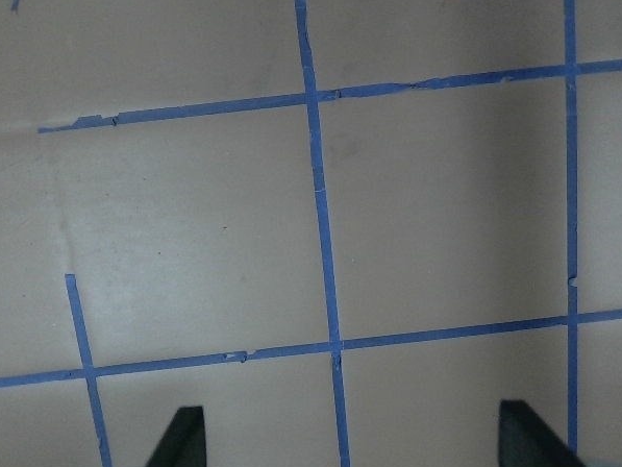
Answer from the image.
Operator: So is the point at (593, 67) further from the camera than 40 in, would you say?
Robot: No.
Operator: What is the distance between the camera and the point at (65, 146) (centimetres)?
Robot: 44.4 cm.
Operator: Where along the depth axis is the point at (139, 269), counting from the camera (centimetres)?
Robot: 46.6 cm.
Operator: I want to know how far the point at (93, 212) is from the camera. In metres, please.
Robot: 0.455 m.
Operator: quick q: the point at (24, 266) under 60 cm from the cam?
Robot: Yes.
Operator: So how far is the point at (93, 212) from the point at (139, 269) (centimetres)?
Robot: 6.8 cm.
